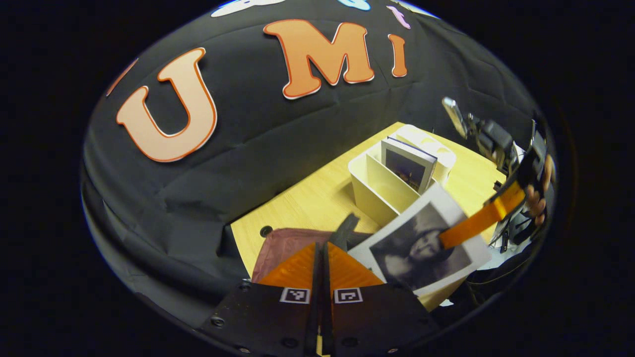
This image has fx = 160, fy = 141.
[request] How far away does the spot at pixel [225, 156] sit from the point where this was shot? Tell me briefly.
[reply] 373 millimeters.
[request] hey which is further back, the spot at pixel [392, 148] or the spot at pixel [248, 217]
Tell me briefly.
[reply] the spot at pixel [248, 217]
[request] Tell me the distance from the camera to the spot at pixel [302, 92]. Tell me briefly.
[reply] It's about 363 millimeters away.
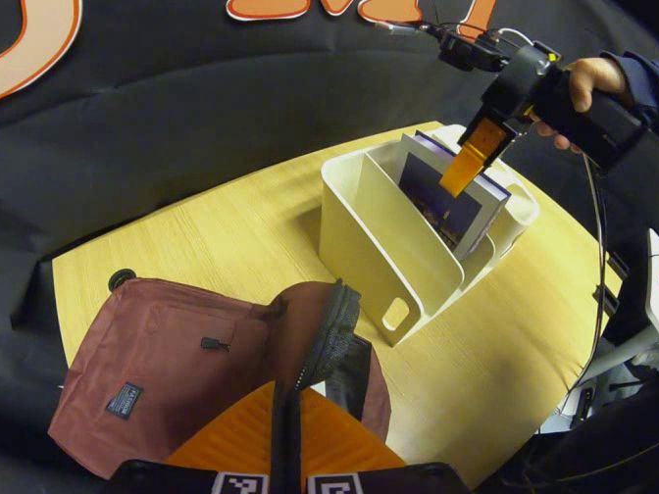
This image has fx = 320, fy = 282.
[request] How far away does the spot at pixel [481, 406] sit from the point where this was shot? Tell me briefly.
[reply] 418 millimeters.
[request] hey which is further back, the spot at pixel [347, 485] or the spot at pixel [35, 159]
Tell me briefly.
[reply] the spot at pixel [35, 159]
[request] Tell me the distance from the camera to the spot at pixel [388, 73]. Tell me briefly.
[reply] It's about 576 millimeters away.
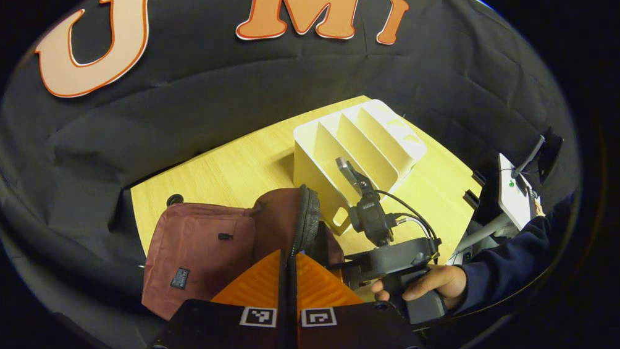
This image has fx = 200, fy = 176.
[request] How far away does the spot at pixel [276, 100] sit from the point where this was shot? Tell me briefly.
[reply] 586 millimeters.
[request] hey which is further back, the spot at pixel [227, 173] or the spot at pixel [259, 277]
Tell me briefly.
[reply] the spot at pixel [227, 173]
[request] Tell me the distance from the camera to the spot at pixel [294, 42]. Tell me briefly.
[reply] It's about 402 millimeters away.
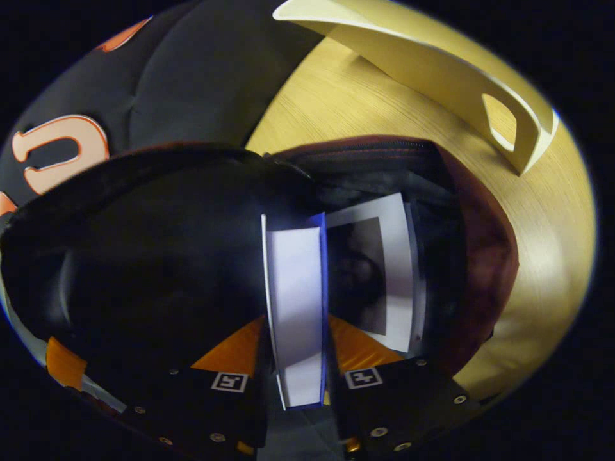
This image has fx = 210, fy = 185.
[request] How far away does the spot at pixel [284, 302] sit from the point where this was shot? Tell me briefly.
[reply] 119 millimeters.
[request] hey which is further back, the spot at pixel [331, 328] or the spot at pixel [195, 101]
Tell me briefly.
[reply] the spot at pixel [195, 101]
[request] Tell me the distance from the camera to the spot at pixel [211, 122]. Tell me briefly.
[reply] It's about 423 millimeters away.
